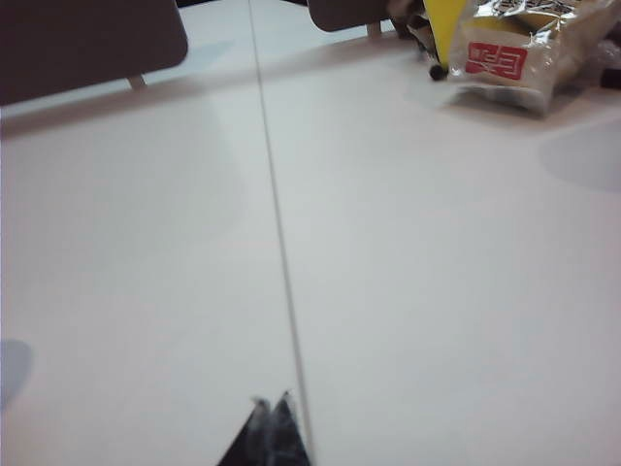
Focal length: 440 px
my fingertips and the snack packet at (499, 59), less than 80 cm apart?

yes

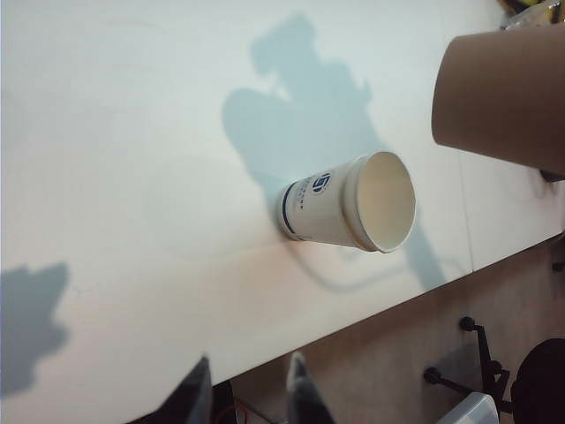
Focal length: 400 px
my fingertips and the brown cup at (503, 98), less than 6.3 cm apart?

no

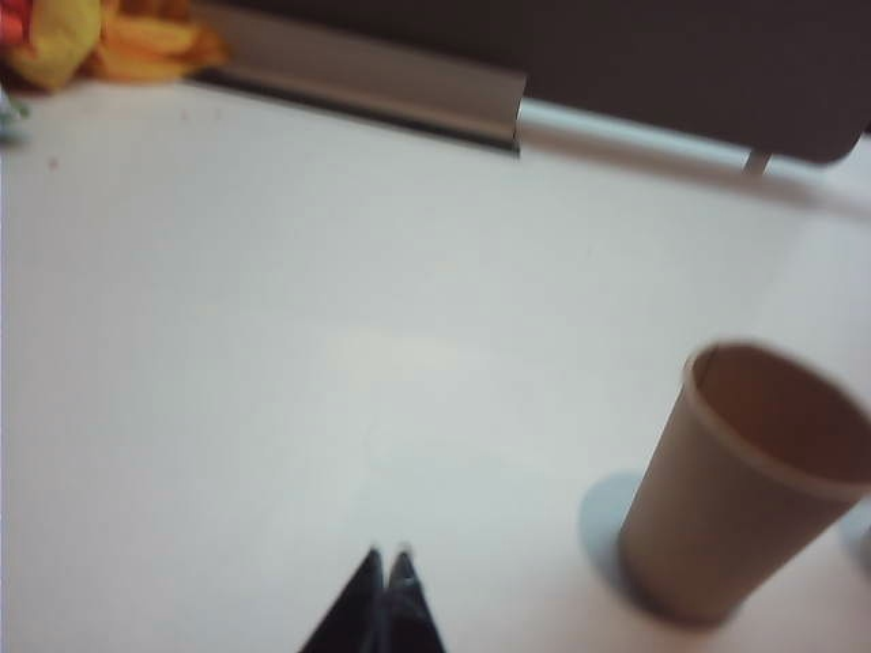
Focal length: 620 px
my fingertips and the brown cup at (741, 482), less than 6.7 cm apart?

no

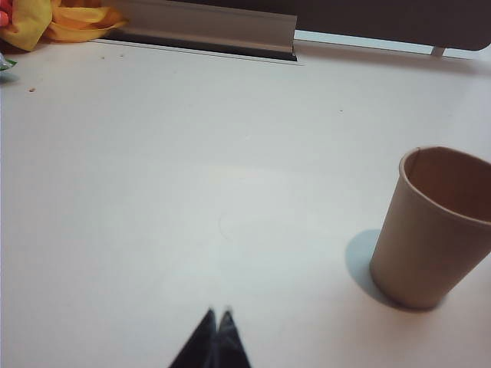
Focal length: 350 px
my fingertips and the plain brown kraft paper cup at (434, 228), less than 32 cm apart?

yes

